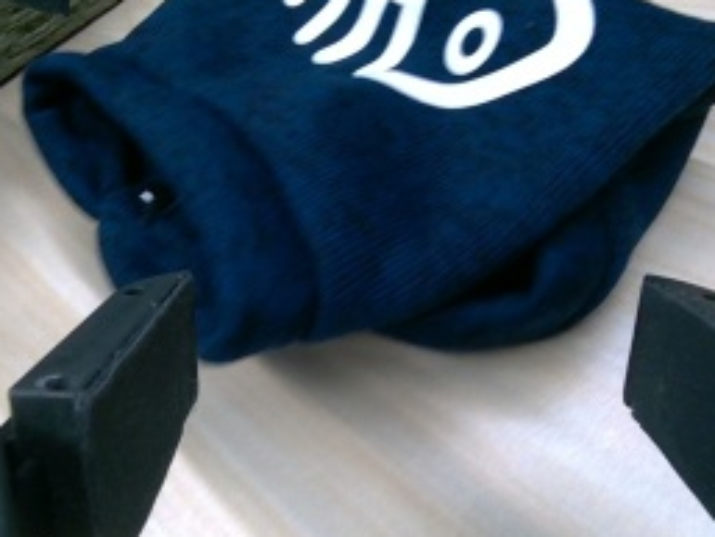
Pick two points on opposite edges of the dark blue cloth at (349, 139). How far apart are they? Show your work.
Actual size ≈ 21.2 cm
Edge pixels: (42, 155), (703, 121)
Apparent size = √((703 − 42)² + (155 − 121)²) = 662 px
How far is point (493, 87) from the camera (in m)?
0.173
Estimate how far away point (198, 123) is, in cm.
17.8
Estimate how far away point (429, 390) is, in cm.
17.3
